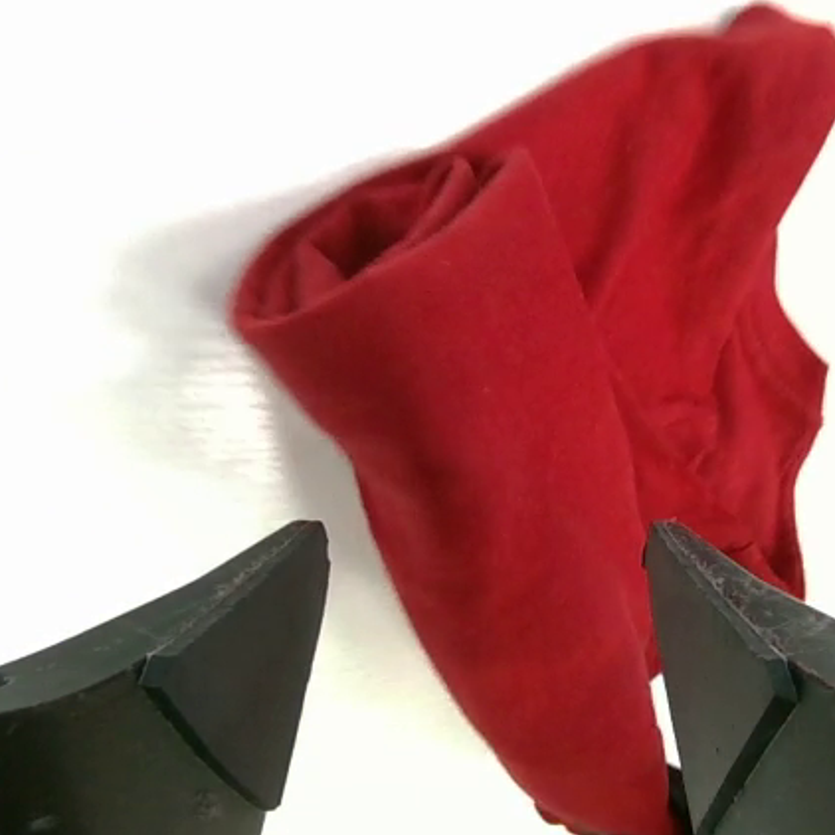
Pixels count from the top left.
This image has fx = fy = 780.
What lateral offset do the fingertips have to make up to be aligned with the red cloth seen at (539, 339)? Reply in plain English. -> Compared with the fingertips, the red cloth seen at (539, 339) sits off to the side by 0.5 in right.
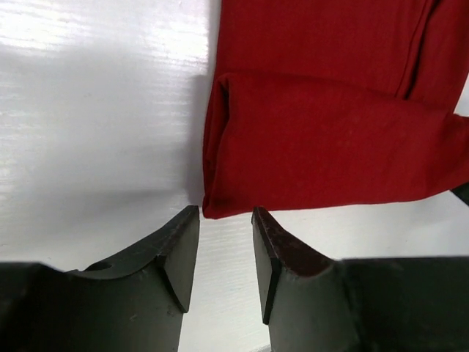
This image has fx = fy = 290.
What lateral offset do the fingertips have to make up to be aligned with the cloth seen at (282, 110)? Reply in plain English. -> Compared with the fingertips, the cloth seen at (282, 110) sits off to the side by 1.3 in right.
